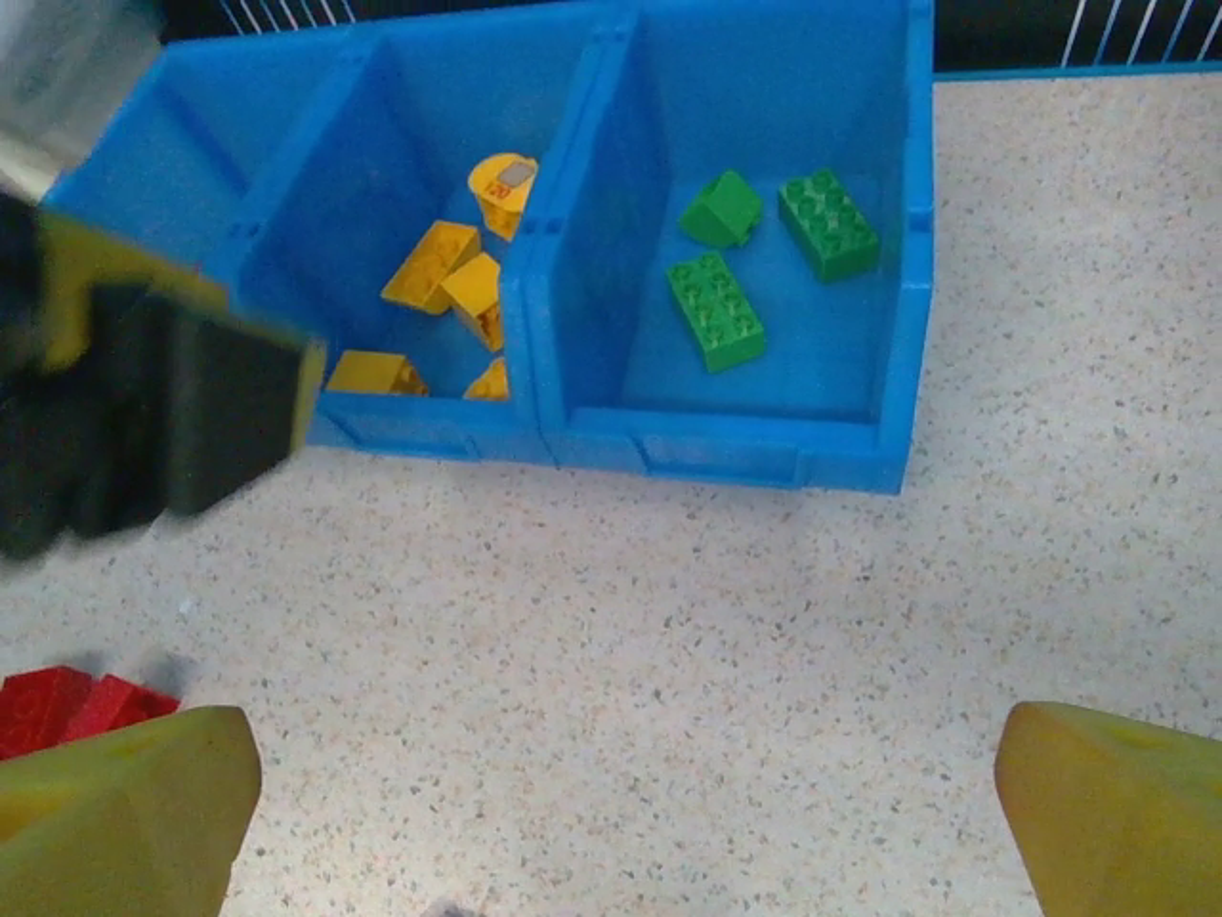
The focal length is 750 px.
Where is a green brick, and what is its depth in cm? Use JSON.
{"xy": [722, 323], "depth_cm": 37.9}
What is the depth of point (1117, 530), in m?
0.310
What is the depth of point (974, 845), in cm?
26.4
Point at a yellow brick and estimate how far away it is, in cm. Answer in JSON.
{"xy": [447, 247], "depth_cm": 44.8}
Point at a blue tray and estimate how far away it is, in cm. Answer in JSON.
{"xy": [287, 163], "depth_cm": 37.3}
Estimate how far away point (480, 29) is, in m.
0.410
